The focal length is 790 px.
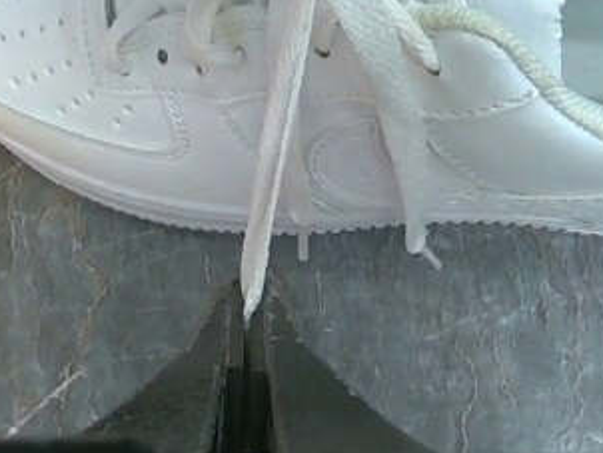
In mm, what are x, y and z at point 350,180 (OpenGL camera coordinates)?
(13, 12, -205)

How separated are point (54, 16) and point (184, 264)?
94 mm

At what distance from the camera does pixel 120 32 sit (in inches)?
7.91

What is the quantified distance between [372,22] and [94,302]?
0.17 meters

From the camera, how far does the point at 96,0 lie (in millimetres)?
208

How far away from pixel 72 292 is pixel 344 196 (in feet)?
0.38

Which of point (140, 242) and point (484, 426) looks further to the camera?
point (140, 242)

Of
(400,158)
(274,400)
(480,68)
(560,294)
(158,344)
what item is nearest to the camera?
(274,400)

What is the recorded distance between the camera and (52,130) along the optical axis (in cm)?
23.3

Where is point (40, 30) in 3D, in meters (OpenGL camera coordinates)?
(-0.075, 0.056, -0.220)

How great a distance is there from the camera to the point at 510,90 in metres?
0.15

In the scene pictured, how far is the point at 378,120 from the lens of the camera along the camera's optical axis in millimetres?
182

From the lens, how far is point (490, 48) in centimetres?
14.7

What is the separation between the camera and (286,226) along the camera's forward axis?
23.7 centimetres

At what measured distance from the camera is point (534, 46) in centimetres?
15.6

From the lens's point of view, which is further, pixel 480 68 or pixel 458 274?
pixel 458 274

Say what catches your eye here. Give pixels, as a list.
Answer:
- taut lace [286, 106]

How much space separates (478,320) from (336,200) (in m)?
0.07
